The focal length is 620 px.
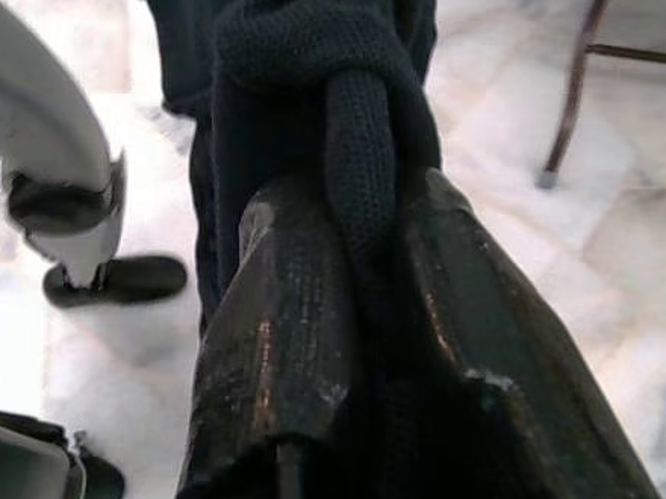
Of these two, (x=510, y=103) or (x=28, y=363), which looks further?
(x=510, y=103)

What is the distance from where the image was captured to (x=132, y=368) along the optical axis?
2.546 feet

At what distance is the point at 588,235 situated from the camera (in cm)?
93.3

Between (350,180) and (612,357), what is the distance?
0.902 meters

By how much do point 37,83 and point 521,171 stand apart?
755 mm

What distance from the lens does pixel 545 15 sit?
42.04 inches

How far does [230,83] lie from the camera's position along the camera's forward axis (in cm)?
8.5

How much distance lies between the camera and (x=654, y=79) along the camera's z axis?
1.049m

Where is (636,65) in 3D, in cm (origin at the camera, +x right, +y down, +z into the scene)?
(50.6, -30.9, 105.4)

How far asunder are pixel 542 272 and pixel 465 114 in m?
0.272

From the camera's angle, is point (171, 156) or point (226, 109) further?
point (171, 156)

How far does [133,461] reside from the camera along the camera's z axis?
28.96 inches

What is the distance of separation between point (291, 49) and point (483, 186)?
2.915ft

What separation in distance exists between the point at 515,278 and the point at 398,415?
0.019 metres

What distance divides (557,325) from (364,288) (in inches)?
0.84

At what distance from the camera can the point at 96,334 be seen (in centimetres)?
78.5

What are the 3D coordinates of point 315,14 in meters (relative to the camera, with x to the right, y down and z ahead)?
(-0.002, -0.031, 0.079)

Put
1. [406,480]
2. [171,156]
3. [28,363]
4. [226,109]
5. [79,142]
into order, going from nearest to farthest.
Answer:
[406,480]
[226,109]
[79,142]
[28,363]
[171,156]

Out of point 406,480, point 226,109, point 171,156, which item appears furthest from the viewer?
point 171,156

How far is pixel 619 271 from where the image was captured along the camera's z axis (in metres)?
0.922

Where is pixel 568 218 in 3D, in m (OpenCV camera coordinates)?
(0.348, -0.046, 0.938)

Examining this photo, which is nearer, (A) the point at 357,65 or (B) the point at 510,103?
(A) the point at 357,65

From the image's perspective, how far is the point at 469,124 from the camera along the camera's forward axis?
96.8 cm
